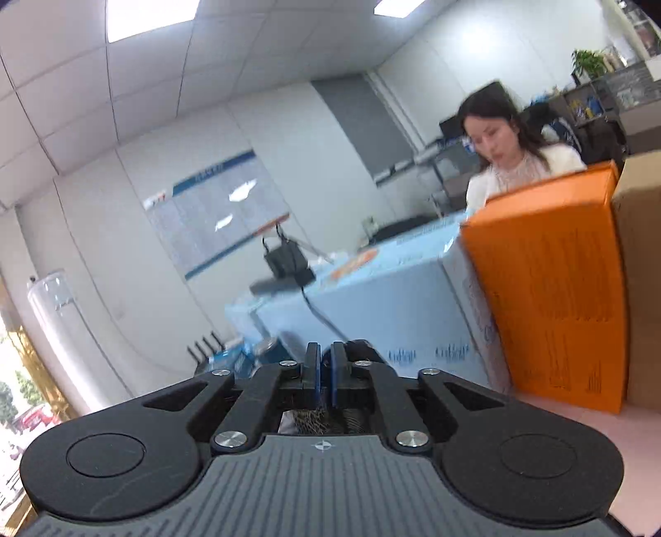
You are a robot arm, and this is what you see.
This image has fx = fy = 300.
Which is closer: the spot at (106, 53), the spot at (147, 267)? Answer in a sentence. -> When the spot at (106, 53) and the spot at (147, 267) are compared by distance to the camera, the closer is the spot at (106, 53).
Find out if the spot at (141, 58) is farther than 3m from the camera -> no
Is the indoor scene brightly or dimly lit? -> The indoor scene is brightly lit.
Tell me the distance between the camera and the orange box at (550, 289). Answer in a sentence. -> Looking through the camera, the orange box at (550, 289) is about 0.26m away.
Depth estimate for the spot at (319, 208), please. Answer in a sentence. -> In this image, the depth of the spot at (319, 208) is roughly 3.13m.
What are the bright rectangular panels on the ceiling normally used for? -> Lighting the room
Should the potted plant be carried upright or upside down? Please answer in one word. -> Upright
